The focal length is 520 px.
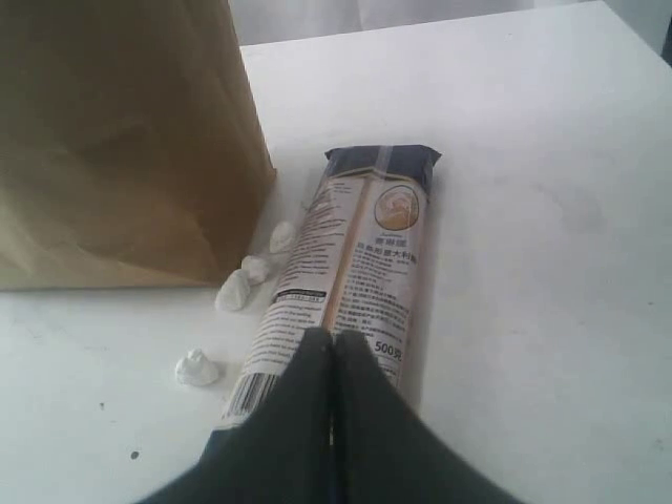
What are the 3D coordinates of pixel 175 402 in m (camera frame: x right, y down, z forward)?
(-0.092, 0.099, 0.298)

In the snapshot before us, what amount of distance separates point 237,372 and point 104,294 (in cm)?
13.3

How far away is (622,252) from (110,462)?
1.066ft

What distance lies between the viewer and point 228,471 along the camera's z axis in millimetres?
64

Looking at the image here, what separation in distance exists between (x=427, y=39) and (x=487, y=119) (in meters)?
0.207

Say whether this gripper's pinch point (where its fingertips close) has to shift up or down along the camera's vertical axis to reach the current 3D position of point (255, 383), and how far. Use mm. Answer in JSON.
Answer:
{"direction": "down", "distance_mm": 48}

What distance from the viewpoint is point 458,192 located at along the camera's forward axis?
0.401 meters

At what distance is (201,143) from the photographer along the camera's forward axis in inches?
12.06

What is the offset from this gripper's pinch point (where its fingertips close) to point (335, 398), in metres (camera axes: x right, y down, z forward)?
(0.001, 0.000, -0.023)

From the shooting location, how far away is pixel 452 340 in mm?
300

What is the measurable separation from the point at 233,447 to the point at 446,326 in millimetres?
253

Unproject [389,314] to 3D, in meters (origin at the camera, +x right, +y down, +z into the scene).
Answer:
(0.030, 0.048, 0.294)

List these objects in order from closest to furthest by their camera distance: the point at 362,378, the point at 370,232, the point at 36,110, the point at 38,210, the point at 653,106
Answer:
the point at 362,378, the point at 36,110, the point at 38,210, the point at 370,232, the point at 653,106

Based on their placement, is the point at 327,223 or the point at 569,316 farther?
the point at 327,223

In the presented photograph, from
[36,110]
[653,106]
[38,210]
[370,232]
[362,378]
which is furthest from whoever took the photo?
[653,106]

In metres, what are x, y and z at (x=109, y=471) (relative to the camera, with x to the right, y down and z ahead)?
(-0.118, 0.126, 0.273)

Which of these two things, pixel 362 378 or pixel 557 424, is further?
pixel 557 424

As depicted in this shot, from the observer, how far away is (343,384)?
0.303 ft

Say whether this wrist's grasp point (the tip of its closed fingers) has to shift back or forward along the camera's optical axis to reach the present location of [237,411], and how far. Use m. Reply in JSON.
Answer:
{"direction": "forward", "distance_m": 0.140}

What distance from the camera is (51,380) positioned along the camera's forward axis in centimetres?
32.3

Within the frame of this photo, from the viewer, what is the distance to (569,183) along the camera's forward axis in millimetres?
389

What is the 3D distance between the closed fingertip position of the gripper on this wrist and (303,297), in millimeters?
188

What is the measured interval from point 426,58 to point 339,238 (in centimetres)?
34.1

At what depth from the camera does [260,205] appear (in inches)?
16.16

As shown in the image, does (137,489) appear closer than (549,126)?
Yes

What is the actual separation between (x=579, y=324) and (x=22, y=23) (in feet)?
1.022

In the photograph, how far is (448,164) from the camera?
0.432m
